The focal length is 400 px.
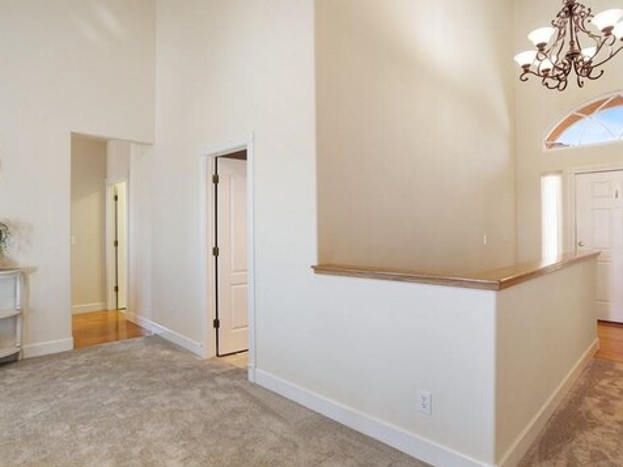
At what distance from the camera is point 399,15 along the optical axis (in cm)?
367

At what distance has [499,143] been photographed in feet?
18.0

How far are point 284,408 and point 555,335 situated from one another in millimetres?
1936

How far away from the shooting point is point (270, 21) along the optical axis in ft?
10.4

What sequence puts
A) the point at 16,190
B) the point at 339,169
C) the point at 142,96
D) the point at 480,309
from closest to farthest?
the point at 480,309
the point at 339,169
the point at 16,190
the point at 142,96

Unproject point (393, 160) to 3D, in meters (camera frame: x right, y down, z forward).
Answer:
(0.71, -0.64, 3.53)

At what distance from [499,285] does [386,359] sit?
81 centimetres

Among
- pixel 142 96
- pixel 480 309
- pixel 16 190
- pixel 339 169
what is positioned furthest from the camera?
pixel 142 96

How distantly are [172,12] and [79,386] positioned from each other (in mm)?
3970

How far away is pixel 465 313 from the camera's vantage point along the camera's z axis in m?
2.04

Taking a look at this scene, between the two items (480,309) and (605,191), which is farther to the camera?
(605,191)

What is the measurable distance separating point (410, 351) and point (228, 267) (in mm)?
2278

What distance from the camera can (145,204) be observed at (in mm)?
4992

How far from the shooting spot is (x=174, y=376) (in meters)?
3.42

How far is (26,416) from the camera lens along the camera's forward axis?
266 centimetres

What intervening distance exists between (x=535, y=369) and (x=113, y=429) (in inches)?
103

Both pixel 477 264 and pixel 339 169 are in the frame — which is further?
pixel 477 264

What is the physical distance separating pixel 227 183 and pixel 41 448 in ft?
8.43

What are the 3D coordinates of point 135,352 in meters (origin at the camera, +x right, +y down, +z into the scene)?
(-1.81, 1.22, 4.08)

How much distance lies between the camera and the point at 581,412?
2.78 m

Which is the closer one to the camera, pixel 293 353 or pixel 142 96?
pixel 293 353

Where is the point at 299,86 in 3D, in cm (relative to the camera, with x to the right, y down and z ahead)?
(-9, -106, 292)

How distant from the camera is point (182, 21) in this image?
4.31 m
